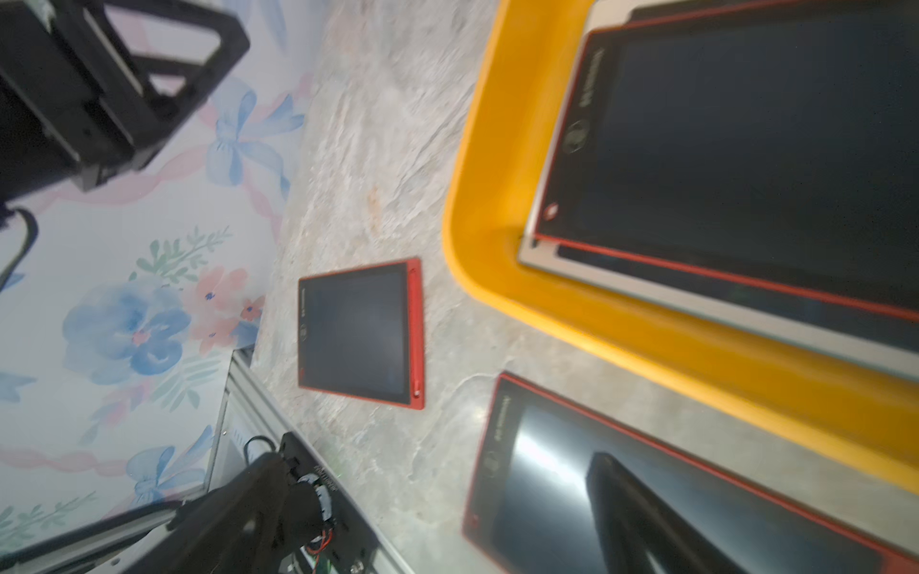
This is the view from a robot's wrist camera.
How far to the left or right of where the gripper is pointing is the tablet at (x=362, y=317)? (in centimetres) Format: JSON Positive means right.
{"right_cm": -9.6}
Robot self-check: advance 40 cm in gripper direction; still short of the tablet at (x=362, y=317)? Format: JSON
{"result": false}
